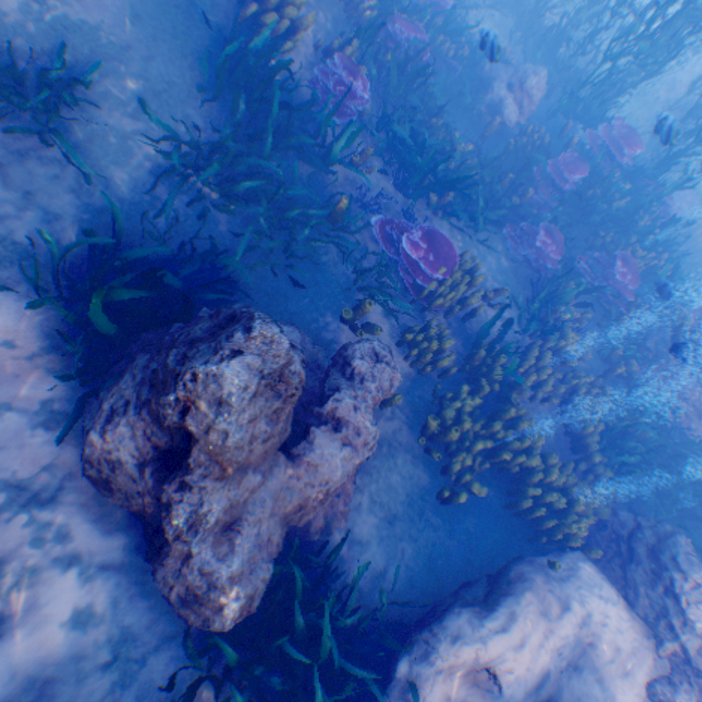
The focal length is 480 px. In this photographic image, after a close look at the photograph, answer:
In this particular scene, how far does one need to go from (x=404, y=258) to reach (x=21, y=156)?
513cm

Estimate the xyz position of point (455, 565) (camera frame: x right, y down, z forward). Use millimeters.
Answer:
(1463, 2935, 6562)

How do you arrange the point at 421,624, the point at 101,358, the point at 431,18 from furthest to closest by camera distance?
the point at 431,18 > the point at 421,624 > the point at 101,358

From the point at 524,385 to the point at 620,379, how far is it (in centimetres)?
404

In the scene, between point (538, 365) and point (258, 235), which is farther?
point (538, 365)

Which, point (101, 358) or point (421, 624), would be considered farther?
point (421, 624)

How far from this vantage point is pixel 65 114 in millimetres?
5914

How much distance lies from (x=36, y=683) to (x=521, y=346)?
8253 millimetres

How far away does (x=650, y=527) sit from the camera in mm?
7384

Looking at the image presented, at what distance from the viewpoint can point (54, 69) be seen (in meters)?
5.51

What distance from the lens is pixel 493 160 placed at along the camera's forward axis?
11.2 metres

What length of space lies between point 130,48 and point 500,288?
22.4 feet

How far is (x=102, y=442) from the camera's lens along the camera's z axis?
4.30 m

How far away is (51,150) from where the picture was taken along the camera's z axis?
580cm

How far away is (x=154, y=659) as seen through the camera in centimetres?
432

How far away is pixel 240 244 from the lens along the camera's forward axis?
21.4ft

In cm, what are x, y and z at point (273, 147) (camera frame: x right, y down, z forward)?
(-114, -307, 723)

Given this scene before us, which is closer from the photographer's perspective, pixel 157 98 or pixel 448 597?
pixel 448 597

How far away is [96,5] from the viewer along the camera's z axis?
622 centimetres

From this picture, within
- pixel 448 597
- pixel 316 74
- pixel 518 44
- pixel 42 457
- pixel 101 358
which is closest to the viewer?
pixel 42 457

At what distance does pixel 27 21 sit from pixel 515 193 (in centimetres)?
924

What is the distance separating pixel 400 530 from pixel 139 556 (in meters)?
3.17

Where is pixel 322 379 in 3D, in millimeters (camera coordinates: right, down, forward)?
(-311, 327, 5656)
